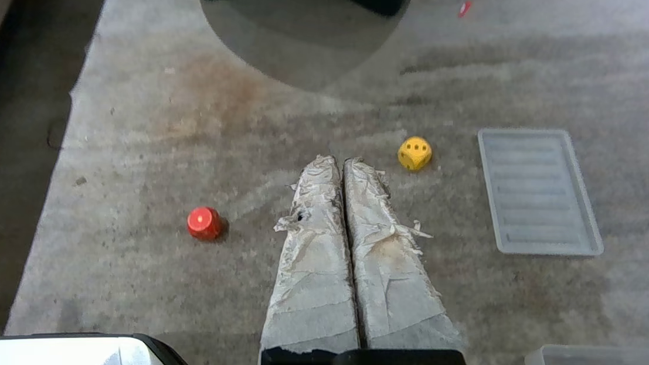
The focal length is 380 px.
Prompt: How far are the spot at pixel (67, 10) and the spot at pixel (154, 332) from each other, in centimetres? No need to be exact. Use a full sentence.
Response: The direct distance between the spot at pixel (67, 10) and the spot at pixel (154, 332) works out to 99cm.

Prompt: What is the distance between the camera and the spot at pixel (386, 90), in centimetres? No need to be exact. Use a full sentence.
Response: The picture puts the spot at pixel (386, 90) at a depth of 90cm.

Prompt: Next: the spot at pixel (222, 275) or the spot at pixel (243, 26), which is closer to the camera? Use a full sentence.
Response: Depth-wise, of the spot at pixel (222, 275) and the spot at pixel (243, 26), the nearer is the spot at pixel (222, 275).

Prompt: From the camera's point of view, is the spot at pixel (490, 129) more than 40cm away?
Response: Yes.

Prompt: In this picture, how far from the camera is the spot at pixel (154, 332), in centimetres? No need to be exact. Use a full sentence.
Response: In this image, the depth of the spot at pixel (154, 332) is roughly 66cm.

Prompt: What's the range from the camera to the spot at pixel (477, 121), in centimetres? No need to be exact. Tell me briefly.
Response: The depth of the spot at pixel (477, 121) is 85cm.

